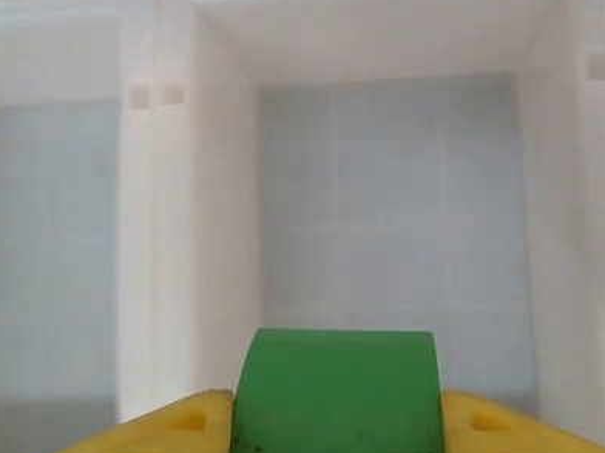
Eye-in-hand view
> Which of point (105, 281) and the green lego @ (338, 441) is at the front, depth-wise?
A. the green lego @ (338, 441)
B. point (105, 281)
A. the green lego @ (338, 441)
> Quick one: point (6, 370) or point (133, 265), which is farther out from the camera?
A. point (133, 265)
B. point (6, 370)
B. point (6, 370)
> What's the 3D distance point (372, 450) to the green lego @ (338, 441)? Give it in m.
0.005 m
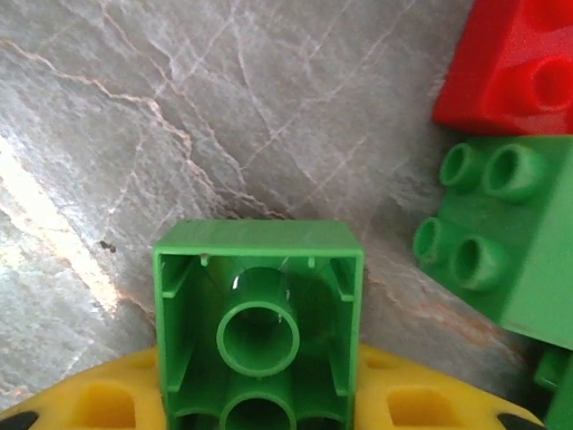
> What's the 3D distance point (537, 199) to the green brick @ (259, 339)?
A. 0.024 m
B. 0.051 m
B. 0.051 m
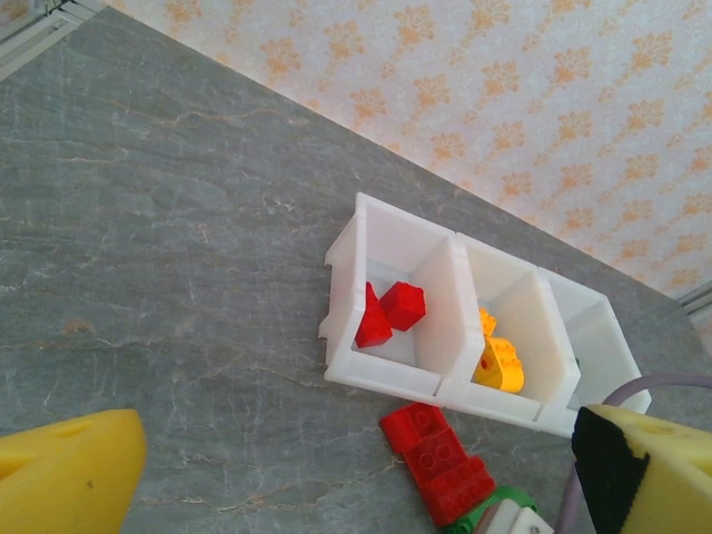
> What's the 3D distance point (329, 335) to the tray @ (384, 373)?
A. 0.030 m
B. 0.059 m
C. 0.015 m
B. 0.059 m
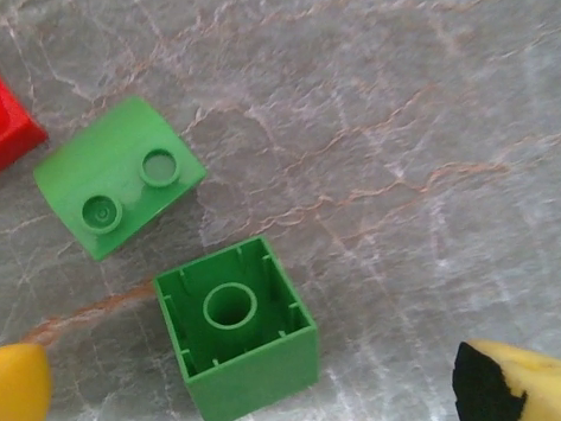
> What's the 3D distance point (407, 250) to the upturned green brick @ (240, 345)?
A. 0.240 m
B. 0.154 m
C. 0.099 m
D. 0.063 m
D. 0.063 m
